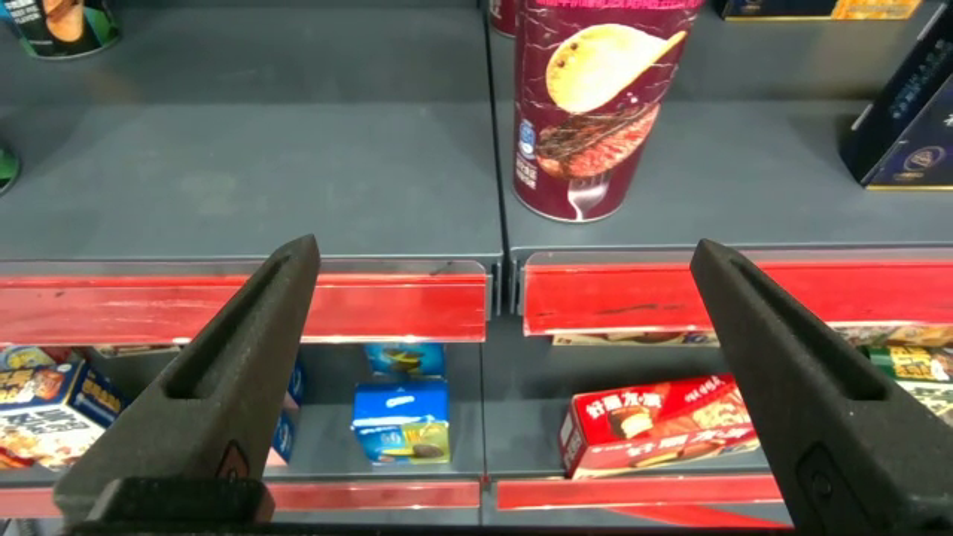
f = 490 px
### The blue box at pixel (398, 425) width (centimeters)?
It's about 9.1 cm across.

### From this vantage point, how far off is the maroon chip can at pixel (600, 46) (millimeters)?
Roughly 186 mm.

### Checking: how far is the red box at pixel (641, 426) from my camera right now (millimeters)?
474 mm or so.

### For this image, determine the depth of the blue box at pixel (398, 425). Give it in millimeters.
About 456 mm from the camera.

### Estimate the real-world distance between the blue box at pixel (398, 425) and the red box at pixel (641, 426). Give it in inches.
Roughly 9.3 in.

